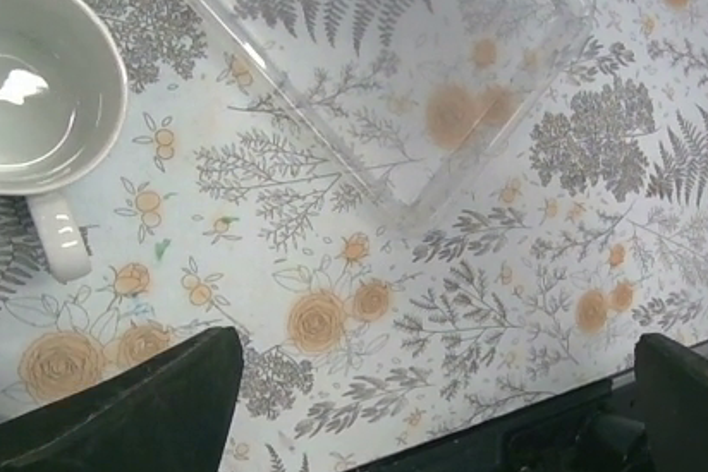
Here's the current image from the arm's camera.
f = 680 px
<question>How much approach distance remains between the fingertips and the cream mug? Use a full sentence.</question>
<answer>Projected onto the approach axis, the distance from the fingertips to the cream mug comes to 7.6 inches.</answer>
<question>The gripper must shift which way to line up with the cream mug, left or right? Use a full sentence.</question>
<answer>The side of the gripper that the cream mug is on is the left.</answer>
